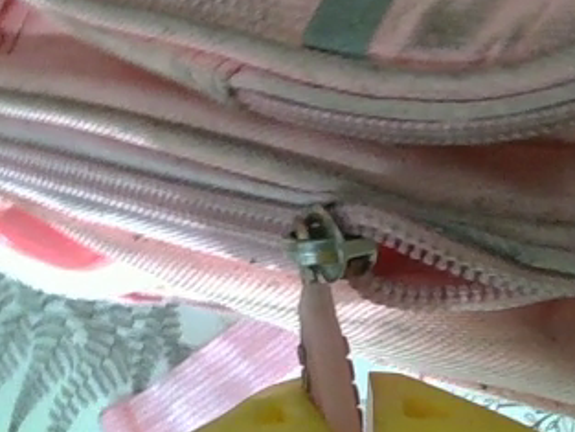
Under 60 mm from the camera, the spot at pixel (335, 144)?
no
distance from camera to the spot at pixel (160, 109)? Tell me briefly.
Roughly 119 mm.
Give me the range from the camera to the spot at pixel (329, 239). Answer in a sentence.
I'd estimate 97 mm.
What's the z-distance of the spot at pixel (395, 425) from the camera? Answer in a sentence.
It's 79 mm away.
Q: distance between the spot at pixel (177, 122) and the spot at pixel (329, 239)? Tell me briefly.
About 36 mm.
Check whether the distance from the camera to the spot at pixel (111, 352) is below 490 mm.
yes
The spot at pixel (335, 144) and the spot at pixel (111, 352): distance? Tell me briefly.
191 mm or so.
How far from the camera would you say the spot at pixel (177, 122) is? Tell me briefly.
Close to 117 mm.
